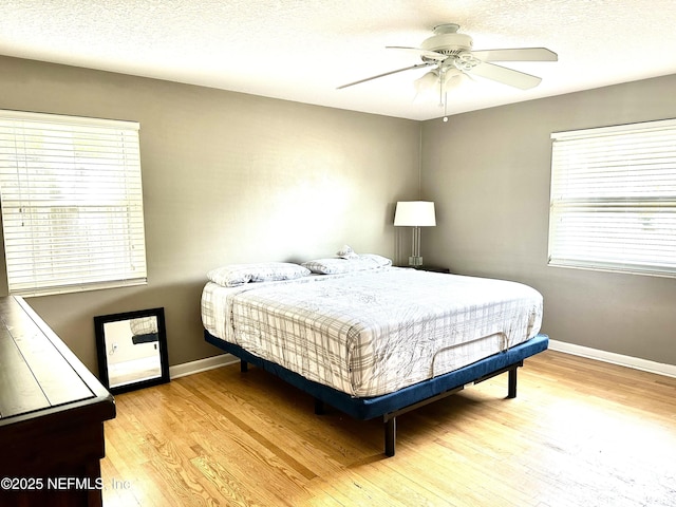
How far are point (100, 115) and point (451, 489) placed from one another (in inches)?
130

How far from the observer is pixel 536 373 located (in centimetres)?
365

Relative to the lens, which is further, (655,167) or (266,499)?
(655,167)

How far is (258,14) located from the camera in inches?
90.2

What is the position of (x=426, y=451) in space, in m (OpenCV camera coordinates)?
(0.49, 1.11, 2.47)

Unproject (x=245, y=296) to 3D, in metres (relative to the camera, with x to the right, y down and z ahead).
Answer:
(-0.66, 0.30, 3.14)

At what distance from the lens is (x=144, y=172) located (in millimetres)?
3412

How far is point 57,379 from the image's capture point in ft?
3.59

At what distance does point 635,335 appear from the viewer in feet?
12.2

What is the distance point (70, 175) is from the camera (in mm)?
3133

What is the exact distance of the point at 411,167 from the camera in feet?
17.4

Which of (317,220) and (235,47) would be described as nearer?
(235,47)

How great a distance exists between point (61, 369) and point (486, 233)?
4.28 metres

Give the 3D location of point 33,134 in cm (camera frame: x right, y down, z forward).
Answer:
(-206, -80, 299)

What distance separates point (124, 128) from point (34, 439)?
115 inches

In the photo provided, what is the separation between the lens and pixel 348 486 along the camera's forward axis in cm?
215

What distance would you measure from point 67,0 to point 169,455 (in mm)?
2366

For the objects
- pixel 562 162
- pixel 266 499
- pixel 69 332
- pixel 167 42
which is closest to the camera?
pixel 266 499

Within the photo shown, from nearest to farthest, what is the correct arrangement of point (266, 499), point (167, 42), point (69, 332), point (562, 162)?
point (266, 499)
point (167, 42)
point (69, 332)
point (562, 162)

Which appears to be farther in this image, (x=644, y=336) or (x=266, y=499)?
(x=644, y=336)

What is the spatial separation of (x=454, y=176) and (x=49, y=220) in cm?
390

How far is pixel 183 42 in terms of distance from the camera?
2680mm

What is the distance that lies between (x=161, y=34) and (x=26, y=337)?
6.10ft
